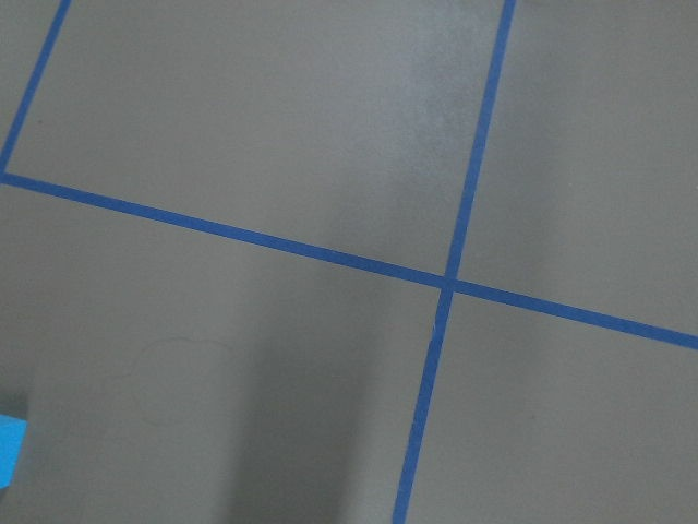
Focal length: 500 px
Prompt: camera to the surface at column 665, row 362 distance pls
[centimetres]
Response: Approx. 38.7 cm

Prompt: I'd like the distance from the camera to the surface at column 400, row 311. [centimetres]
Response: Approx. 40.4 cm

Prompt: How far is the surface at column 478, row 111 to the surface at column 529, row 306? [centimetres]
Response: Approx. 17.0 cm

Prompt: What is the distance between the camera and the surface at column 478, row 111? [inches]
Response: Approx. 17.0 in

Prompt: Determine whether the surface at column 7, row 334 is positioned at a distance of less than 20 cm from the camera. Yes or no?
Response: No

